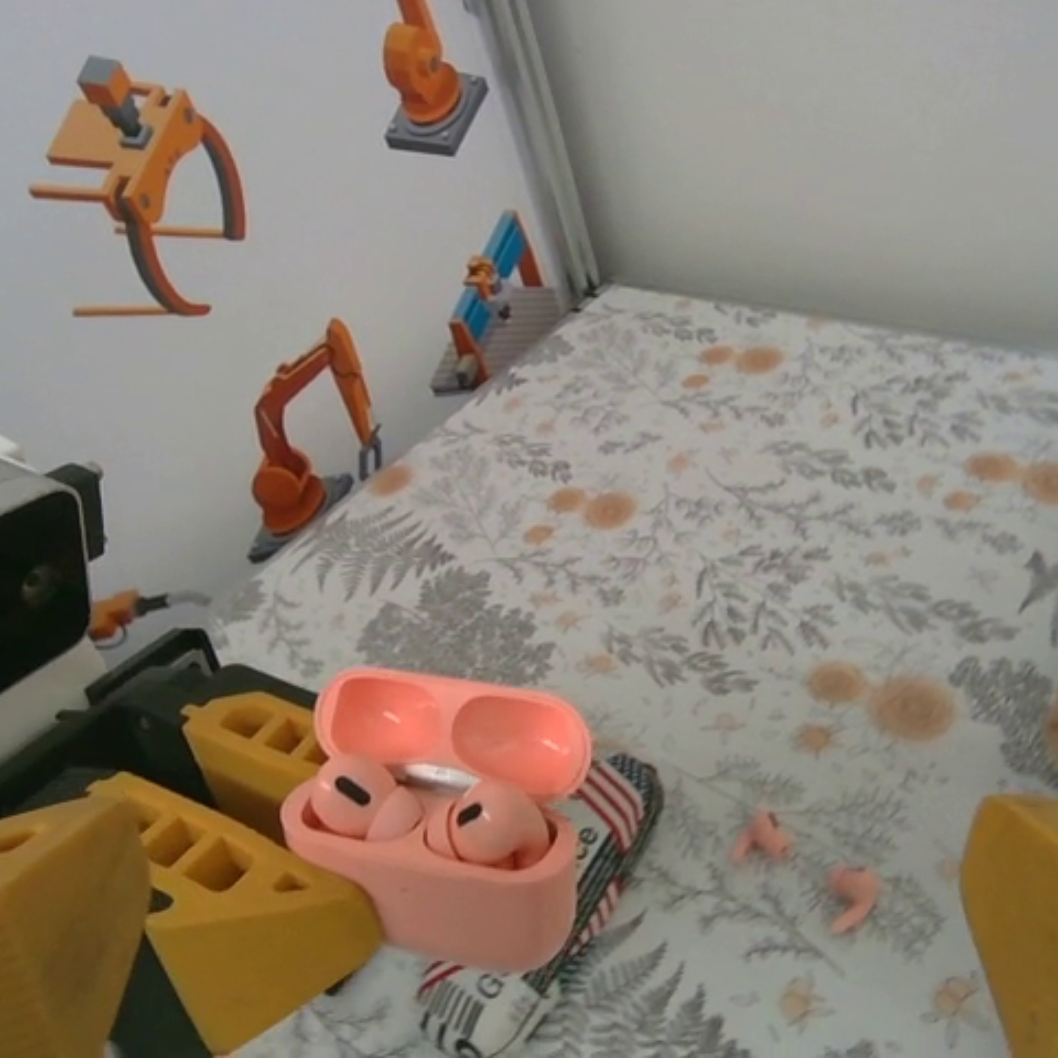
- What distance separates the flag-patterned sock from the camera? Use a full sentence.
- The camera's distance to the flag-patterned sock comes out to 37.6 centimetres.
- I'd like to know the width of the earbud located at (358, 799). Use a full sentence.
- Measured across, the earbud located at (358, 799) comes to 1.4 centimetres.
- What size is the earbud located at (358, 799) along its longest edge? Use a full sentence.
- Physically, the earbud located at (358, 799) is about 2.1 centimetres in length.
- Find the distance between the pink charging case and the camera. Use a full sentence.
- The pink charging case has a depth from the camera of 15.8 centimetres.
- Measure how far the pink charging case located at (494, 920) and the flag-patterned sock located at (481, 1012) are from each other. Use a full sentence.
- The Euclidean distance from the pink charging case located at (494, 920) to the flag-patterned sock located at (481, 1012) measures 26.0 centimetres.
